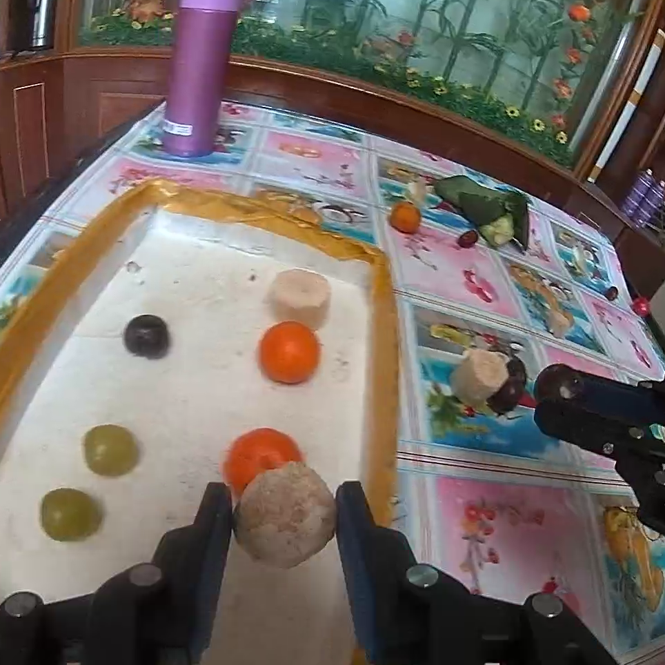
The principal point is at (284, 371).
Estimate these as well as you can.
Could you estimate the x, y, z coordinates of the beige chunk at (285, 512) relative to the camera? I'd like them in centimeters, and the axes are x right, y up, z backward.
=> (0.1, -3.4, -11.0)
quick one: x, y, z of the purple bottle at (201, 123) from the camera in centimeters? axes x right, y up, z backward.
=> (-8.5, 28.0, -38.6)
